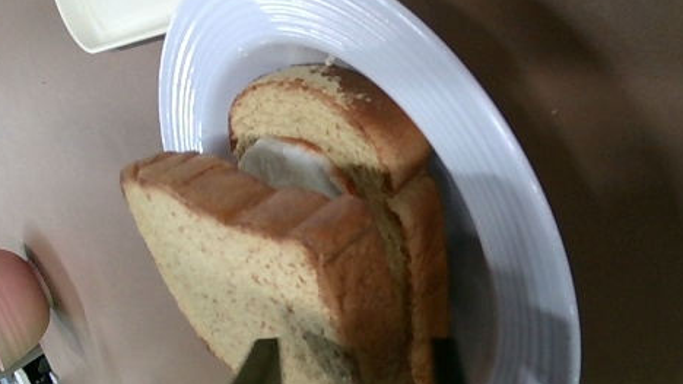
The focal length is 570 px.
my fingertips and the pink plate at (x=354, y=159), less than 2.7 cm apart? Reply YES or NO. Not found.
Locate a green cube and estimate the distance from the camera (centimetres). Not in view.
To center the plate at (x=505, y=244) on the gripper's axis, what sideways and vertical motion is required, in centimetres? Right 4.2 cm, up 3.7 cm.
